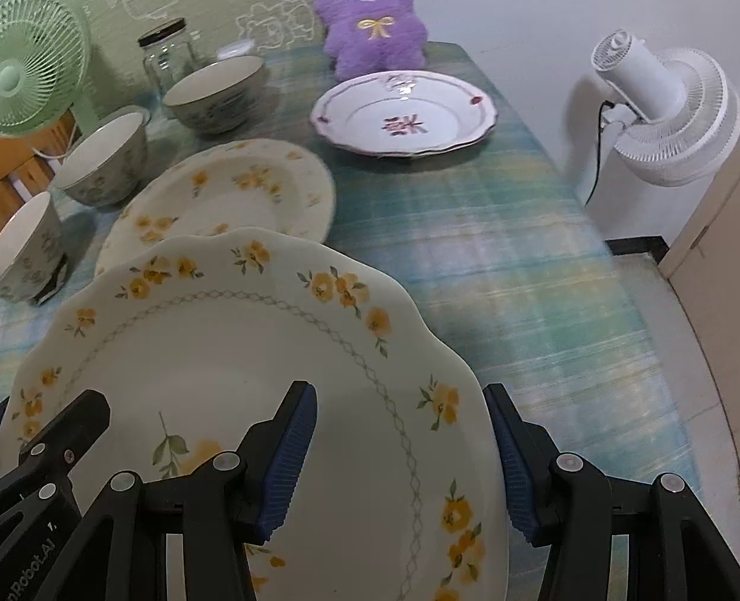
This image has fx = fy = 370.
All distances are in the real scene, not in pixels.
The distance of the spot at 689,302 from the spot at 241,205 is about 52.2 in.
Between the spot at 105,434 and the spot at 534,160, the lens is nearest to the spot at 105,434.
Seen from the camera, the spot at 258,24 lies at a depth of 17.2 in.
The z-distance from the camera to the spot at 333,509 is 4.3 in.
